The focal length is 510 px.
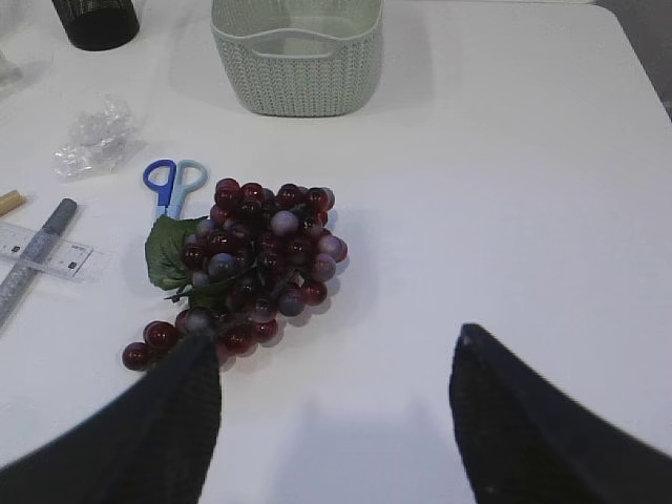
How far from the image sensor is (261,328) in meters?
0.340

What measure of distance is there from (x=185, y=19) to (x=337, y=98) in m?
0.263

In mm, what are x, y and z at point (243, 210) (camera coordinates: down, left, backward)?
(-16, 67, -366)

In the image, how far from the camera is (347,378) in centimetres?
35.1

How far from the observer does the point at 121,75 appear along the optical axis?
55.9 centimetres

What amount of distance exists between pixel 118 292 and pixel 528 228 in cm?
33.0

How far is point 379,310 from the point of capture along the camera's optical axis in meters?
0.383

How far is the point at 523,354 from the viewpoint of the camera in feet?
1.183

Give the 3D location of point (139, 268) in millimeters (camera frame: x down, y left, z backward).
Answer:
(28, 156, -407)

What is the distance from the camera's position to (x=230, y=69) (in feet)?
1.554

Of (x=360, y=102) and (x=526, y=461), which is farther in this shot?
(x=360, y=102)

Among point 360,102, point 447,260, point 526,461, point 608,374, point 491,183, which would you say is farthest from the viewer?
point 360,102

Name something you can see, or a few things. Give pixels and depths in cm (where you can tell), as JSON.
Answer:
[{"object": "crumpled plastic sheet", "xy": [93, 135], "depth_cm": 48.6}, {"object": "green woven basket", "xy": [296, 53]}]

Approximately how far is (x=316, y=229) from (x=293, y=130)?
0.587 ft

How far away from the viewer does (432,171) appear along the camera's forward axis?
18.40 inches

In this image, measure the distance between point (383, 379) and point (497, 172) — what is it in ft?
0.729

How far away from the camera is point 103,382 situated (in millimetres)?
350

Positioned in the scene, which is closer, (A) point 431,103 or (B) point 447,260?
(B) point 447,260
